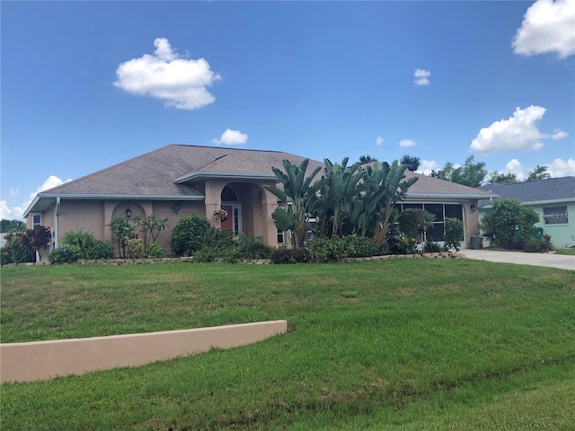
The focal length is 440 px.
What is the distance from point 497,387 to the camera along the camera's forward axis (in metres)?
5.35

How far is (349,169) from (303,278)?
5981mm

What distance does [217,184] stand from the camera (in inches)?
640

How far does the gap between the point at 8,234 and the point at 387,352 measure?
16.0 m

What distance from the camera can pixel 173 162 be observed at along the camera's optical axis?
19.4m

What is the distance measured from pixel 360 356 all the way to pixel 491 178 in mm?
51092

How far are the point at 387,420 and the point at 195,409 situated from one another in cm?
196

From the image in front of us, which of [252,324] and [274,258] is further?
[274,258]

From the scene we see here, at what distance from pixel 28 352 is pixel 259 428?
316cm

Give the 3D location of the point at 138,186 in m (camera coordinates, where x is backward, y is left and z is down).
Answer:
(-16.05, 5.38, -1.06)

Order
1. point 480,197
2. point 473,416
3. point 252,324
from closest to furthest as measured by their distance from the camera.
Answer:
point 473,416
point 252,324
point 480,197

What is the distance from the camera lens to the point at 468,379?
5508mm

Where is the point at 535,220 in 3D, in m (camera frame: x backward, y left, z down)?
(-19.95, -11.18, 0.22)

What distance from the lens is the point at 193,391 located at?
15.8ft

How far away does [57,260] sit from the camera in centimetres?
1296

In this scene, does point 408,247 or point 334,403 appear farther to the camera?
point 408,247

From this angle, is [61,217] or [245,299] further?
[61,217]

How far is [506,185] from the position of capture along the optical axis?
29.8 m

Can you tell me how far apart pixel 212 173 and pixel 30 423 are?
469 inches

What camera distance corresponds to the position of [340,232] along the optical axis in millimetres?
13938

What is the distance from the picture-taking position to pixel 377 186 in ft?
45.6

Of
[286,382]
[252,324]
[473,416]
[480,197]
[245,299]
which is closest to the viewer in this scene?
[473,416]

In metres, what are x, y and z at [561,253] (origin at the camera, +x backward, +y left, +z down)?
(-17.91, -11.05, 1.54)
